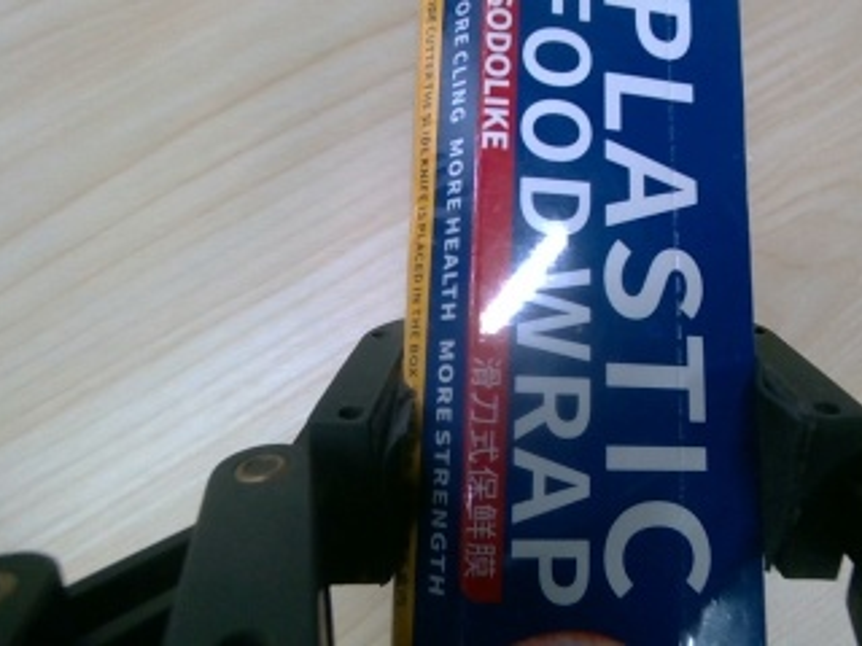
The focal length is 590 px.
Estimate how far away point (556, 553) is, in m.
0.08
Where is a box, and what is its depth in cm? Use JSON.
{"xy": [580, 340], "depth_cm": 8.4}
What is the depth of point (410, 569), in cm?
7.8
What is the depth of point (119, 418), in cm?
15.4
